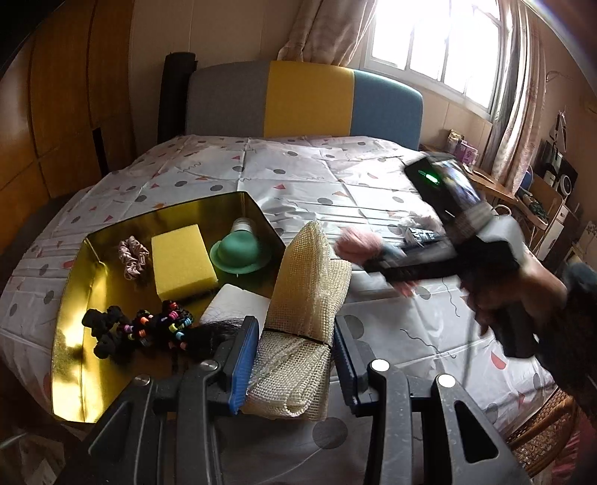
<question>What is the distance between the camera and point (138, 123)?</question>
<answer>Close to 995 millimetres.</answer>
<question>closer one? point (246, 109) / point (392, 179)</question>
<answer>Point (392, 179) is nearer the lens.</answer>
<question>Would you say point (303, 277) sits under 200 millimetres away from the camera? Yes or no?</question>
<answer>yes</answer>
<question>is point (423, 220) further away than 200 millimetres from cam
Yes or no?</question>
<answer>yes</answer>
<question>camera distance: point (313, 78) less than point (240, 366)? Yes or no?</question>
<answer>no</answer>
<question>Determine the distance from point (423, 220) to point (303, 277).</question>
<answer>Just about 376 millimetres.</answer>
